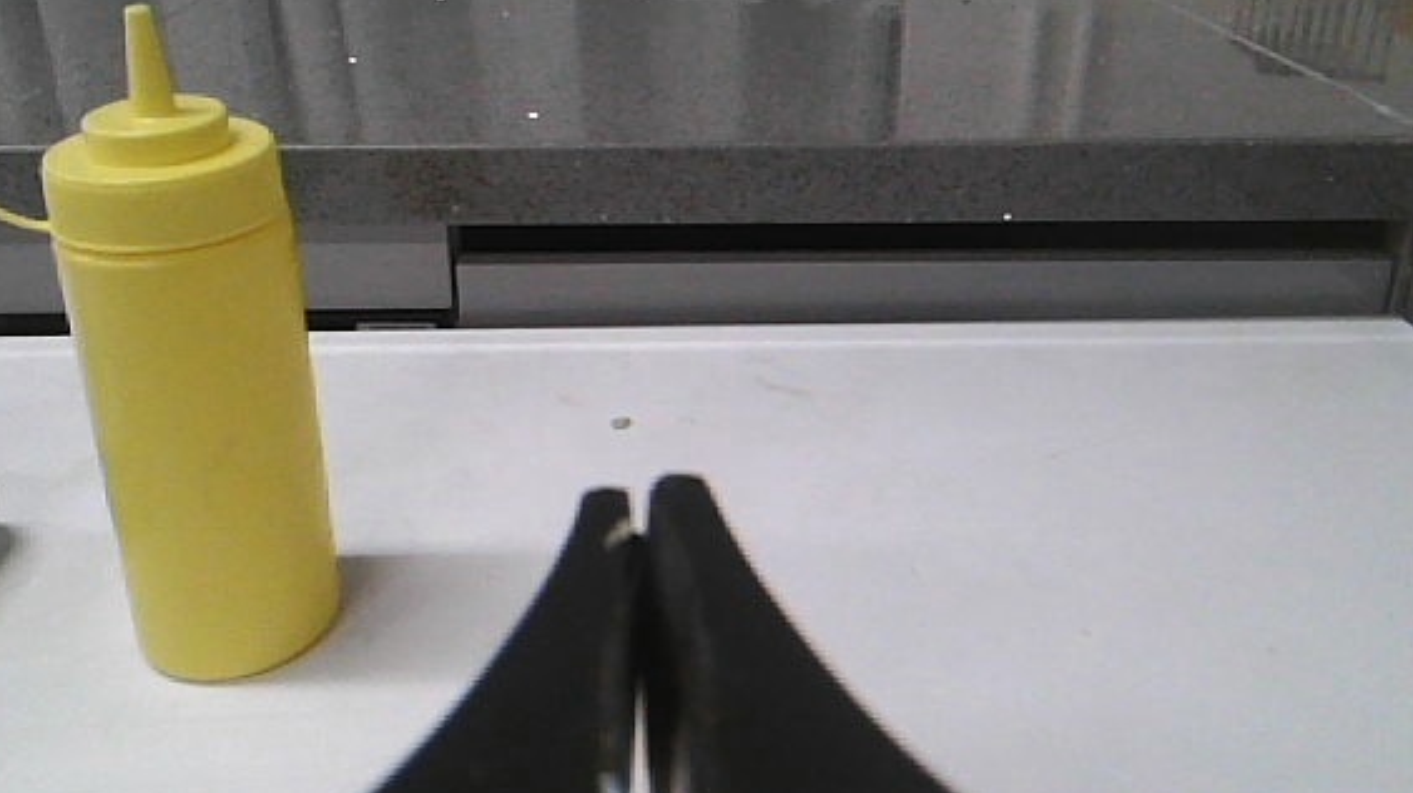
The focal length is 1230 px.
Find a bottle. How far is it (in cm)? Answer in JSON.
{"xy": [166, 204], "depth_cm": 32.2}
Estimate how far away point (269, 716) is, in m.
0.366
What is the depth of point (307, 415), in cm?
38.1
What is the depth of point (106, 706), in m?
0.369
